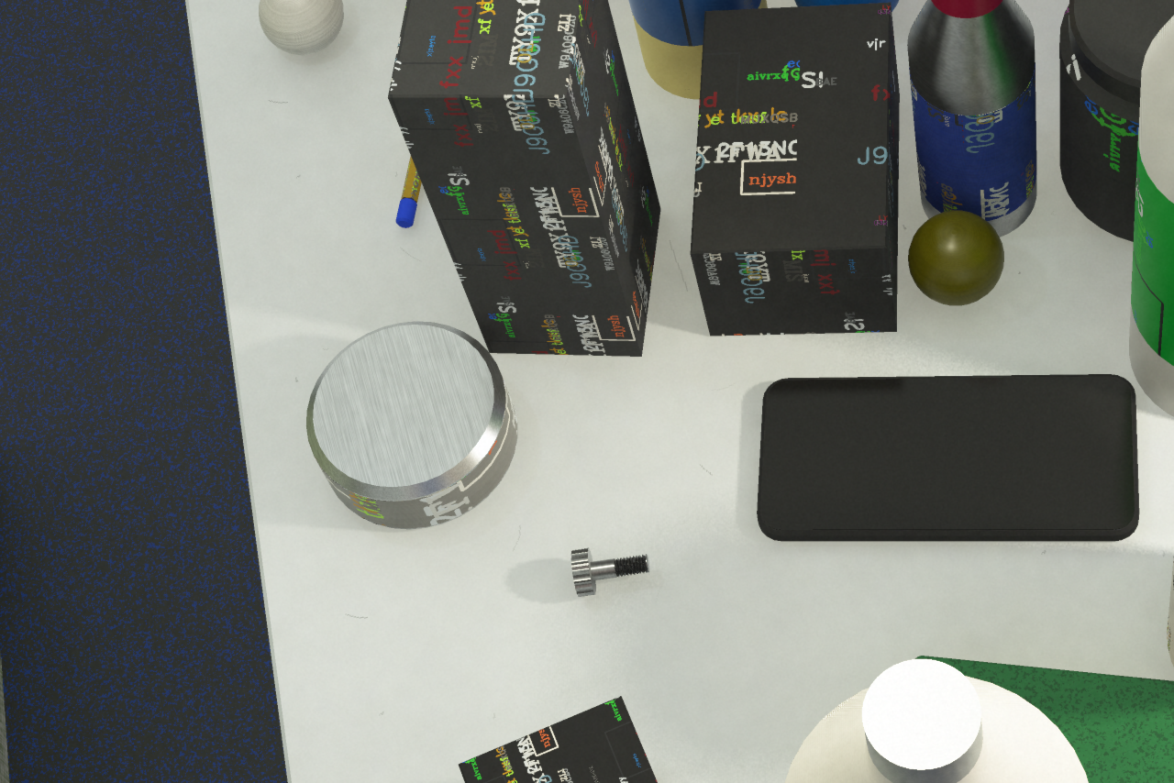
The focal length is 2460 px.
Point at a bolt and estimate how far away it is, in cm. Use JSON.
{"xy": [602, 569], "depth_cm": 99.3}
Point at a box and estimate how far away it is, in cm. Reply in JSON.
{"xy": [532, 169], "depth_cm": 93.6}
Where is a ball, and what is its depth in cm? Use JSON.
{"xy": [956, 258], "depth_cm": 100.9}
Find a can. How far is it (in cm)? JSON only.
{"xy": [412, 424], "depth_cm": 101.5}
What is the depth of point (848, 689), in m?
0.964
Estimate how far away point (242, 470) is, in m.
1.841
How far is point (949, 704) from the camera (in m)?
0.624
